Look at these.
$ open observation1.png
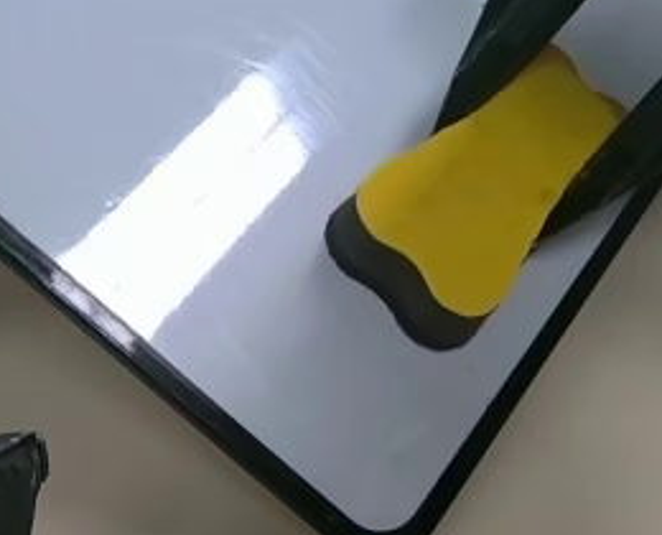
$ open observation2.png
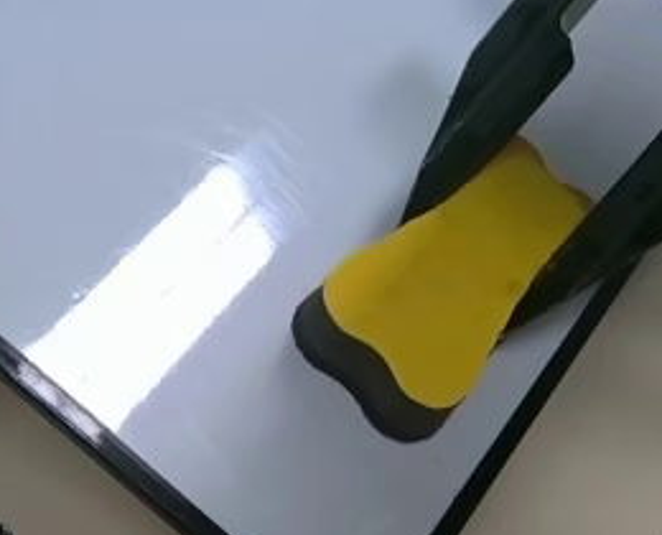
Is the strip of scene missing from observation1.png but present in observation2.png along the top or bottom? Top
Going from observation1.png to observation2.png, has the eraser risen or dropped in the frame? Dropped
